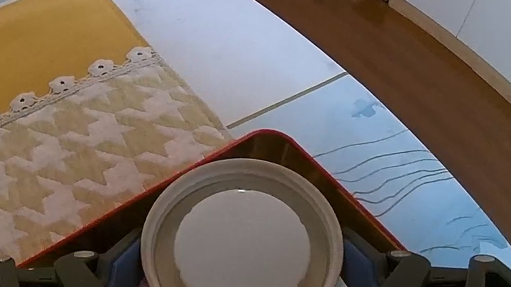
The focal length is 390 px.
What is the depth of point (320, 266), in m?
0.130
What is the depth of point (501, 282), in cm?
7.5
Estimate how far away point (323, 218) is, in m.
0.140
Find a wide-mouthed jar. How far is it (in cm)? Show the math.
Position in the image: (242, 252)
Edge pixels: (141, 250), (342, 250)
Span in the image = 342 - 141 = 201 px
Real span ≈ 7.0 cm
Distance = focal length × real span / span in the image = 390 × 7.0 / 201 = 13.6 cm
